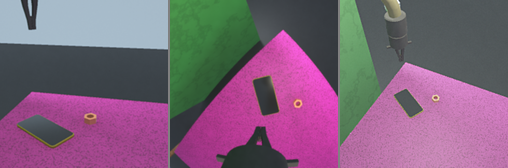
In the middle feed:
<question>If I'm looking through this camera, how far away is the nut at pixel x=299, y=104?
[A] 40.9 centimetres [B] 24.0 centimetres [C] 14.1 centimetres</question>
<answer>[A]</answer>
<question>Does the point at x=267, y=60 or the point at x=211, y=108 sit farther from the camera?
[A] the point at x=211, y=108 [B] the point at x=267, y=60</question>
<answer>[A]</answer>
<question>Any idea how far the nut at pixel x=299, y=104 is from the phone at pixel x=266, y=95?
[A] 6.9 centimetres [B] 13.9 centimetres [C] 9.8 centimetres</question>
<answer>[B]</answer>
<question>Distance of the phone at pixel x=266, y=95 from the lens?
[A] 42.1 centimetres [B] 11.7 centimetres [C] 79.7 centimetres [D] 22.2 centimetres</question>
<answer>[A]</answer>
